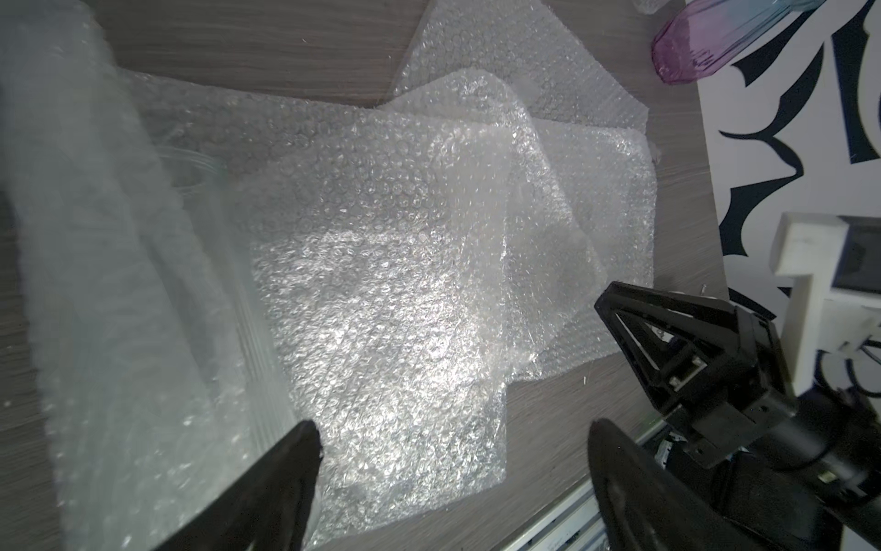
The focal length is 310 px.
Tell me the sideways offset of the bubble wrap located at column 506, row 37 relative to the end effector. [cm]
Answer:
Estimate: 5.8 centimetres right.
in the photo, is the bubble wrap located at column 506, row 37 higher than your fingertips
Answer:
Yes.
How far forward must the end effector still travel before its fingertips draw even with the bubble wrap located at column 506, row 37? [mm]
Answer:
Around 308 millimetres forward.
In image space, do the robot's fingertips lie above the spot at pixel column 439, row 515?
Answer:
Yes.
